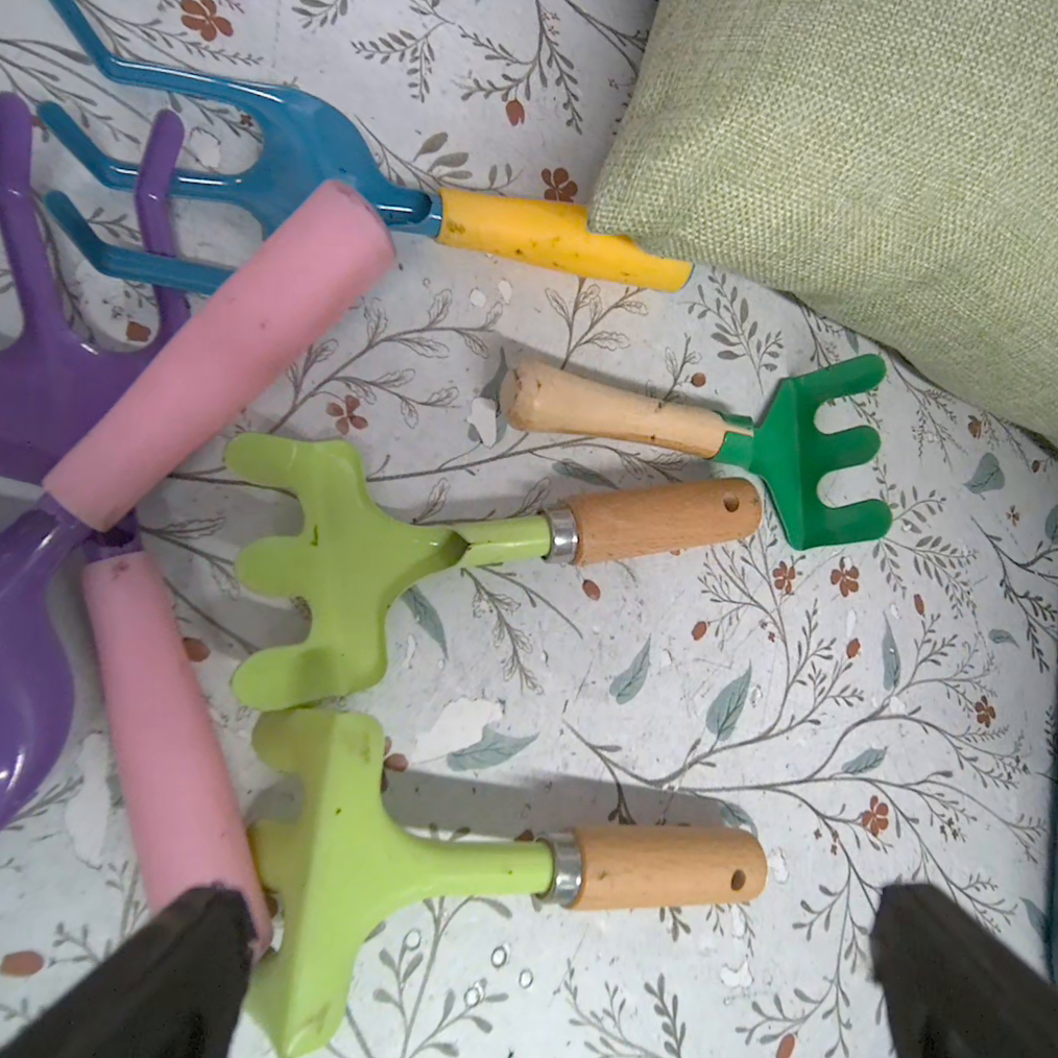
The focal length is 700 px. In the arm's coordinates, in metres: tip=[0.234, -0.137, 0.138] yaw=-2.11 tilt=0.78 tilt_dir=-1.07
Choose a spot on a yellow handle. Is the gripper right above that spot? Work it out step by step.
Yellow handle: at (540, 234)
Where the gripper would land: (381, 783)
Gap right in the picture ≈ 0.044 m
Gap up in the picture ≈ 0.172 m
Picture right, in the arm's axes = (cos(yaw), sin(yaw)) = (cos(-2.11), sin(-2.11)) = (-0.513, -0.858)
Picture up, in the arm's axes = (-sin(yaw), cos(yaw)) = (0.858, -0.513)
Move = gap right × picture right + gap up × picture up = 0.044 × (-0.513, -0.858) + 0.172 × (0.858, -0.513) = (0.125, -0.126) m
Target = tip + move = (0.234, -0.137) + (0.125, -0.126) = (0.359, -0.263) m
Distance to move = √(0.125² + (-0.126)²) = 0.177 m
Lined up (within 0.02 m)? 0.177 ≥ 0.02, so no
